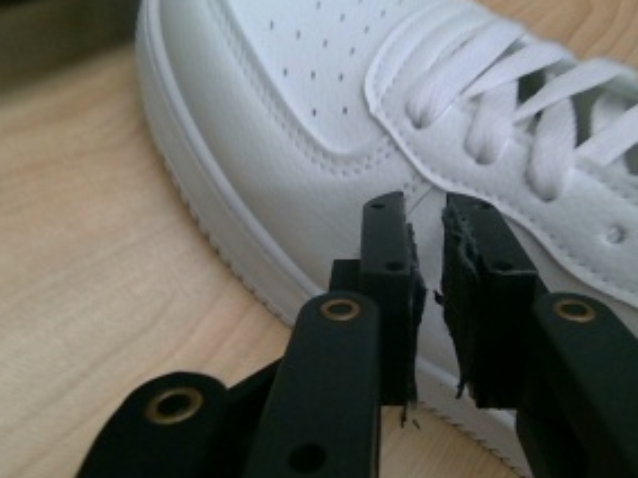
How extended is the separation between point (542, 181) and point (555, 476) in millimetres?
59

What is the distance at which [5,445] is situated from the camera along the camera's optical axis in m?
0.126

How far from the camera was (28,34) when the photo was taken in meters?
0.163

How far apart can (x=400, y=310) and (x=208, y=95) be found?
0.080 metres

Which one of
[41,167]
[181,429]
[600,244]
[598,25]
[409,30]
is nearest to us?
[181,429]

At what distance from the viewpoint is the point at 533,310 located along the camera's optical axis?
0.069 metres

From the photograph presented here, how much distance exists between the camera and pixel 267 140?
121mm

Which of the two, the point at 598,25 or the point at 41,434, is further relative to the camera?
the point at 598,25

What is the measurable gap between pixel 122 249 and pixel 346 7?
0.302ft

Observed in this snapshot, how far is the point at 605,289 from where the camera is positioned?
9.5 centimetres

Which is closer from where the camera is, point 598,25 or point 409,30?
point 409,30

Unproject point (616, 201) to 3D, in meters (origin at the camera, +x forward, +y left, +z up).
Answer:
(0.094, -0.062, 0.008)

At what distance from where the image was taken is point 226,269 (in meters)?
0.155

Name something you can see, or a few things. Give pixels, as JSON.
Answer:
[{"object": "laces", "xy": [530, 127]}]

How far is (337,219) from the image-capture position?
11.9 cm

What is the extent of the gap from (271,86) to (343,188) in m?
0.030

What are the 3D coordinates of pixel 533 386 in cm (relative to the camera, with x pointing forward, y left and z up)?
(7.1, -3.3, -2.3)

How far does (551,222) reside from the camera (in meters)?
0.100
